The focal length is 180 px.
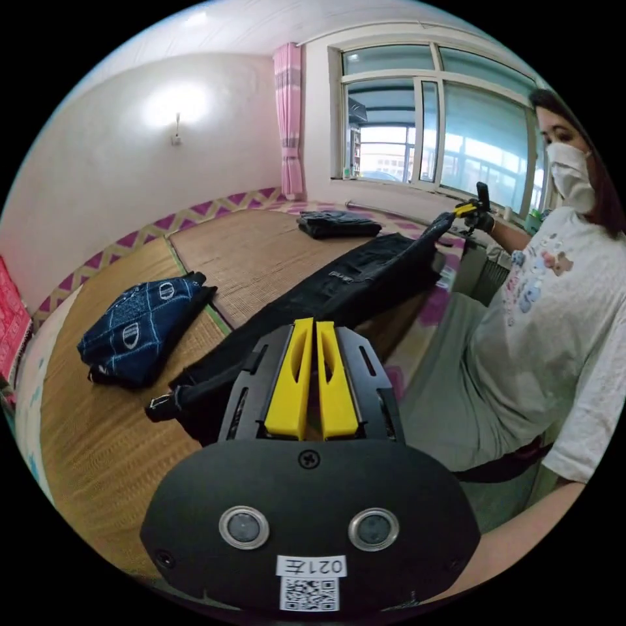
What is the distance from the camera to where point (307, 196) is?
212.7 centimetres

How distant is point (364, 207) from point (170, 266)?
1.786m

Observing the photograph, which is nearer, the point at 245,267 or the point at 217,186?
the point at 245,267

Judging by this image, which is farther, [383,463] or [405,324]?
[405,324]

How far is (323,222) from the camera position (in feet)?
2.908

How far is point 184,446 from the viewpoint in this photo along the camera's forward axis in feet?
0.739

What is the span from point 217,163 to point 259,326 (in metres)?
2.288

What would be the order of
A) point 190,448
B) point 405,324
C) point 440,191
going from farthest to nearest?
1. point 440,191
2. point 405,324
3. point 190,448

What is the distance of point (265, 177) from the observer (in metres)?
1.994

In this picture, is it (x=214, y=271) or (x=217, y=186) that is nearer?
(x=214, y=271)

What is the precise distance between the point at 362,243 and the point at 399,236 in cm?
21.8

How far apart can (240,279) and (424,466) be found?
2.315 feet

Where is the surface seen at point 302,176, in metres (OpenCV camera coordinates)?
(-0.187, -1.817, 1.967)

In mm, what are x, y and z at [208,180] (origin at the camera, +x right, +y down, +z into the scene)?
(-1231, -1567, 1542)

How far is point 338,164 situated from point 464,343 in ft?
7.172

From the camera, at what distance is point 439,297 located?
1.834ft

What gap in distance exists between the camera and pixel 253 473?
41 millimetres

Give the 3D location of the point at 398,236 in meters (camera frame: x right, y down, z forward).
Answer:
(0.437, -0.436, 0.881)

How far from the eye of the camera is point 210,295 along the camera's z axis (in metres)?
0.536

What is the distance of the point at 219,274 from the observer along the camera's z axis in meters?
0.683

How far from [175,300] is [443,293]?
2.874ft

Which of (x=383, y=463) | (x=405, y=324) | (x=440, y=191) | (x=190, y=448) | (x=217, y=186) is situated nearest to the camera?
(x=383, y=463)

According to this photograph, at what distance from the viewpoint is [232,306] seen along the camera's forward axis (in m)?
0.524
